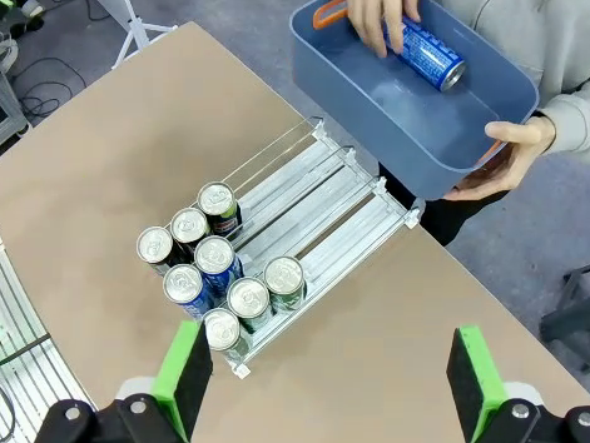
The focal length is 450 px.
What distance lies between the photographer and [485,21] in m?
0.529

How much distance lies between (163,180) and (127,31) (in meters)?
1.709

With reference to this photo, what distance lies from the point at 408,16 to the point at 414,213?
317 mm

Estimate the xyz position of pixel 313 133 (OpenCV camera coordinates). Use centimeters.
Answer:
(3.3, -15.8, 79.6)

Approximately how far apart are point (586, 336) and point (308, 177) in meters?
1.466

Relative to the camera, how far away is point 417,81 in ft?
1.947

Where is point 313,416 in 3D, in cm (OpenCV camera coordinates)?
(2.5, 28.7, 62.3)

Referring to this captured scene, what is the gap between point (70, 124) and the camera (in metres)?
0.832

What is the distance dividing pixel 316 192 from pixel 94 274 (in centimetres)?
40.4

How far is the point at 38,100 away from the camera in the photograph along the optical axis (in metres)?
1.934

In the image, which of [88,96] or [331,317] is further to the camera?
[88,96]

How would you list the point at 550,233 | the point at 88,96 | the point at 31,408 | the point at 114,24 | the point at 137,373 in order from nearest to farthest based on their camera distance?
1. the point at 137,373
2. the point at 31,408
3. the point at 88,96
4. the point at 550,233
5. the point at 114,24

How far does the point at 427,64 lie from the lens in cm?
54.9

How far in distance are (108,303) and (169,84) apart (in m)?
0.448

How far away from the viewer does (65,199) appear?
0.768 m

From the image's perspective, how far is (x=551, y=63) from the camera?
1.639 feet

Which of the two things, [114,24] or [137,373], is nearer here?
[137,373]

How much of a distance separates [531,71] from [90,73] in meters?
2.038

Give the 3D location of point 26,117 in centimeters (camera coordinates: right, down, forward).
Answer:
(-131.7, -49.7, 189.3)

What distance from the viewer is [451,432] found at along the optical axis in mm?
604

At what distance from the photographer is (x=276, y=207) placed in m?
0.744

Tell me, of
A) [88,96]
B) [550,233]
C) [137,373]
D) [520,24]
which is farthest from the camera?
[550,233]

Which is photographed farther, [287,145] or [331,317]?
[287,145]
